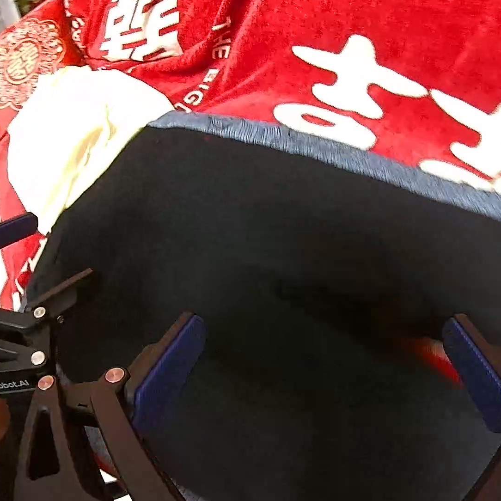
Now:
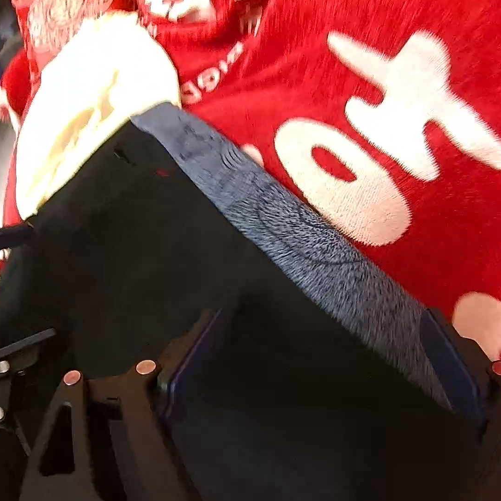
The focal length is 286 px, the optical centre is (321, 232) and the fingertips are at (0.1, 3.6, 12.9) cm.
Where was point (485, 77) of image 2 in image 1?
[396, 50]
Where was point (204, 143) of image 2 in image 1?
[229, 121]
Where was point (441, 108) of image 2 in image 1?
[375, 75]
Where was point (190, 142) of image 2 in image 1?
[219, 121]
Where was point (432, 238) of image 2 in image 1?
[391, 141]
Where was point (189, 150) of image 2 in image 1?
[221, 125]
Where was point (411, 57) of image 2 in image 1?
[351, 50]
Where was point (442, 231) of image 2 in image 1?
[395, 137]
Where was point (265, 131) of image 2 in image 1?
[264, 113]
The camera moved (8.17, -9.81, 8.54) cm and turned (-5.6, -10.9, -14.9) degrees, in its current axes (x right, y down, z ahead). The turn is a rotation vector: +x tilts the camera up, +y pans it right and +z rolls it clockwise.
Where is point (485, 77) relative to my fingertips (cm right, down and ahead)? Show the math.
Same point in image 1: (396, 50)
Lens distortion: too large to triangulate
Depth ≈ 13.5 cm
Right of the camera ≈ 10.1 cm
Down from the camera ≈ -9.5 cm
Offset = (right, down, depth) − fingertips = (10.1, -9.5, 13.5) − (0.1, 3.6, 12.9) = (10.0, -13.1, 0.6) cm
Would closing now pinch that exact spot? no
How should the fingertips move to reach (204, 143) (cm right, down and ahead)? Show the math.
Same point in image 1: (229, 121)
Lens distortion: noticeable, but triangulation still works here
Without the rotation = (229, 121) rotated by (5.6, 10.9, 14.9) degrees = (318, 78)
Parallax in x = 318 − 204 = 114 px
Pixels from centre = 318 − 321 = -3 px
Depth = (focal length × move right − pixels from centre × move ahead) ÷ parallax = (286 × 8.17 − (-3) × 8.54) ÷ 114 = (2336.62 − (-25.62)) ÷ 114 = 2362.24 ÷ 114 = 20.7 cm
Right of the camera ≈ -9.4 cm
Down from the camera ≈ -7.2 cm
Offset = (right, down, depth) − fingertips = (-9.4, -7.2, 20.7) − (0.1, 3.6, 12.9) = (-9.5, -10.8, 7.8) cm
Would closing now pinch that exact spot? no
